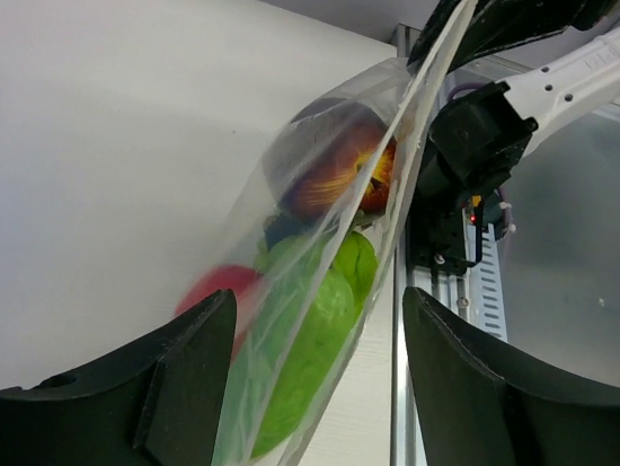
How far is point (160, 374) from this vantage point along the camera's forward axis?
3.24 inches

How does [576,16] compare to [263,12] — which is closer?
[576,16]

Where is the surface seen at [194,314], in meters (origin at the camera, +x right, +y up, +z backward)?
(-0.031, -0.022, -0.118)

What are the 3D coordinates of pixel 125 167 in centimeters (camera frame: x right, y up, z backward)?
(-18.2, 6.4, -43.6)

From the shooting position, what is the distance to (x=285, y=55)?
580mm

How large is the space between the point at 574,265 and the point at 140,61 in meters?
0.579

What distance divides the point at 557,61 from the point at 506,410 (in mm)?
442

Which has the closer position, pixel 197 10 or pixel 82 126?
pixel 82 126

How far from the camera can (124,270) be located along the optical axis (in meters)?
0.388

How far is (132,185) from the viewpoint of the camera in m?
0.429

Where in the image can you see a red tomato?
[239, 281]

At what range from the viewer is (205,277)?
0.404m

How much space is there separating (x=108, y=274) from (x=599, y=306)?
0.548 meters

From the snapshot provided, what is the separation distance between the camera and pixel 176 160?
45.6 cm

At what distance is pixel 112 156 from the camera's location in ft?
1.438

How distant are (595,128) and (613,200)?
14.7 cm

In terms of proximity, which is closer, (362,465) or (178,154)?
(362,465)

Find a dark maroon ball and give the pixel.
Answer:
(337,169)

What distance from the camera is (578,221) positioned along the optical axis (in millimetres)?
587
